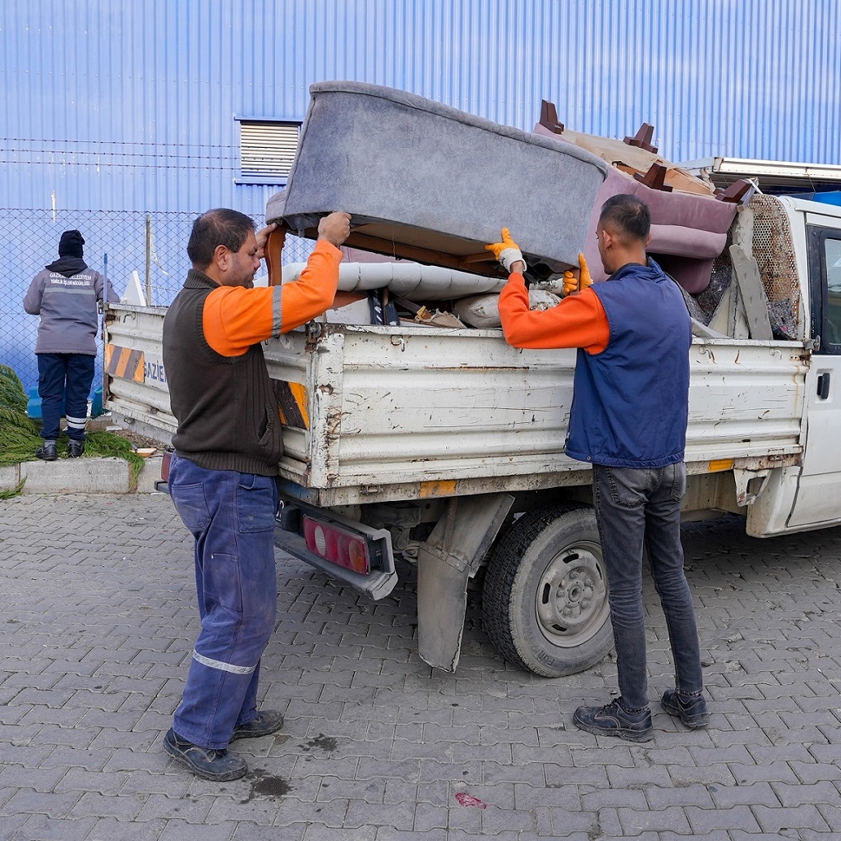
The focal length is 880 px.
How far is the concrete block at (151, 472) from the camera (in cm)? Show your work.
Edge pixels: (150, 457), (148, 492)
True size ≈ 29.8 cm
Size in pixels = √((150 − 148)² + (492 − 457)²) = 35 px
Distance from the camera = focal length × true size / size in pixels = 880 × 29.8 / 35 = 749.3 cm
